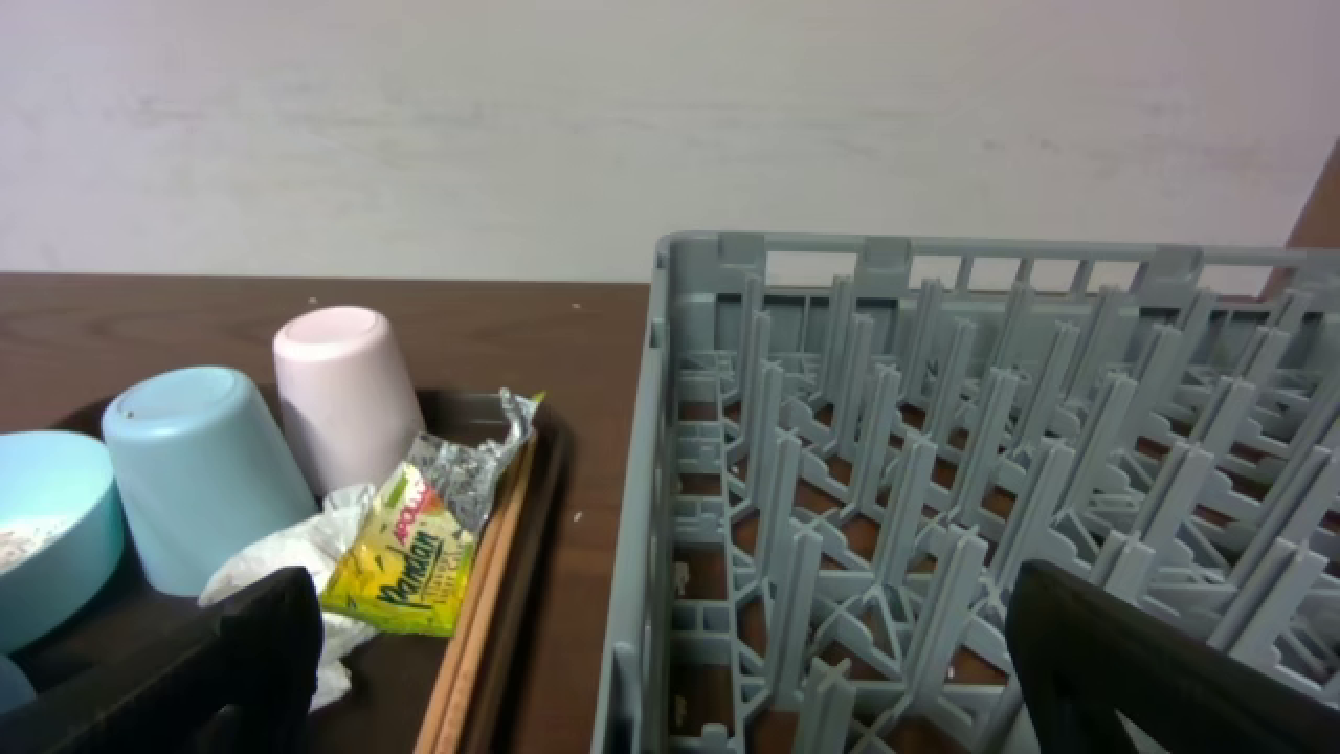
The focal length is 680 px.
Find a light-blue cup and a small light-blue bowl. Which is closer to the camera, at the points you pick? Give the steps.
Light-blue cup: at (212, 484), depth ≈ 28.4 cm
Small light-blue bowl: at (57, 482), depth ≈ 33.5 cm
Compare the depths: 28.4 < 33.5
Answer: light-blue cup
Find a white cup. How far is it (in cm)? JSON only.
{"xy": [346, 390], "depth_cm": 33.2}
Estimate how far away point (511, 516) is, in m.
0.337
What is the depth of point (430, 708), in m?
0.253
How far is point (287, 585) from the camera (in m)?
0.089
